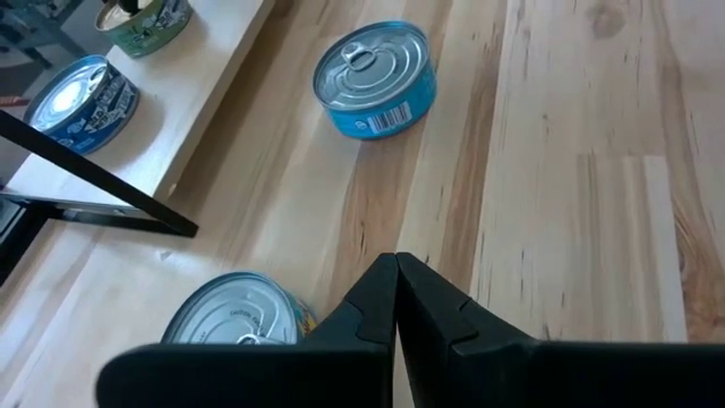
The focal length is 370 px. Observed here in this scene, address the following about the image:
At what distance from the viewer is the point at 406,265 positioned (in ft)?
0.31

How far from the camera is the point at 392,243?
0.22 m

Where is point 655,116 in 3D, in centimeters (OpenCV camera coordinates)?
(15.8, -5.0, 19.7)

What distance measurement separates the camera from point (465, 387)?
0.05 m

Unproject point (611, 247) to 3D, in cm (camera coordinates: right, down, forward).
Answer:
(11.8, 1.9, 17.4)

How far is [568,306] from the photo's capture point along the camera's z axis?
16.9cm

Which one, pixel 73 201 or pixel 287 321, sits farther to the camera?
pixel 73 201

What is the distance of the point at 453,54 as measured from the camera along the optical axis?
0.900 ft

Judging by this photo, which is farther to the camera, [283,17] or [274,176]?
[283,17]

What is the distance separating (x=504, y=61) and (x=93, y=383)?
0.35 meters

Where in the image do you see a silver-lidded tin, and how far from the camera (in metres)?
(232, 323), 0.192 metres

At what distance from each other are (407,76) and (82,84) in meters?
0.27

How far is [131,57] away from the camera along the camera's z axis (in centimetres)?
35.9

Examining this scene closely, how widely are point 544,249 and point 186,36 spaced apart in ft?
1.17

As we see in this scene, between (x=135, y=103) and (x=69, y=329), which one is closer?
(x=69, y=329)

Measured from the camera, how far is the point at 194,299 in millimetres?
205

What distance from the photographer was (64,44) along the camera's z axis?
310.4 centimetres

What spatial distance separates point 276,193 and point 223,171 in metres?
0.06
